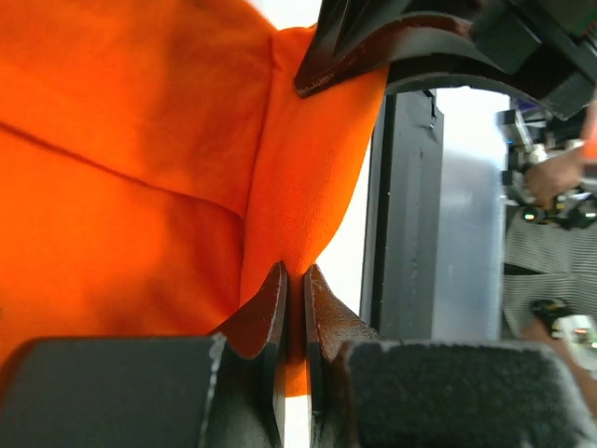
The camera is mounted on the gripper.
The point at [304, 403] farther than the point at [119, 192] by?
Roughly 0.087 m.
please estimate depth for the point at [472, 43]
Roughly 0.106 m.
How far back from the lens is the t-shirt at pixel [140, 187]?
Roughly 0.155 m.
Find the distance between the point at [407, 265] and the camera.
Roughly 0.371 m.
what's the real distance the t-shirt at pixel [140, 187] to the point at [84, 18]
Roughly 0.062 m.
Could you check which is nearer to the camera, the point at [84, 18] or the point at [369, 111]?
The point at [84, 18].
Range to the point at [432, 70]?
Roughly 0.149 m.
